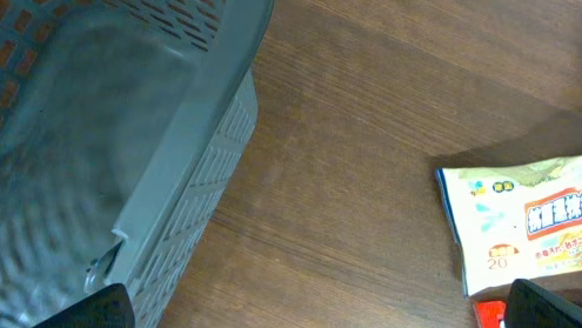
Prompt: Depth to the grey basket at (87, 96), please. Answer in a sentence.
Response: The grey basket at (87, 96) has a depth from the camera of 42.2 centimetres.

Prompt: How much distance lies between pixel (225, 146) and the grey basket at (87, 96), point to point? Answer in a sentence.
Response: The distance of pixel (225, 146) from the grey basket at (87, 96) is about 21.6 centimetres.

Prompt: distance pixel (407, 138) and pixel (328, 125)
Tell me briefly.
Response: Straight-line distance, pixel (407, 138) to pixel (328, 125): 8.9 centimetres.

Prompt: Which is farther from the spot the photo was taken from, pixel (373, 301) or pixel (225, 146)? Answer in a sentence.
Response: When pixel (373, 301) and pixel (225, 146) are compared by camera distance, the farther is pixel (373, 301).

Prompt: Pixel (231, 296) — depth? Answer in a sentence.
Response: From where the picture was taken, pixel (231, 296) is about 42.2 centimetres away.

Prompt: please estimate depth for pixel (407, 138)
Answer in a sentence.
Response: From the lens, pixel (407, 138) is about 41.5 centimetres away.

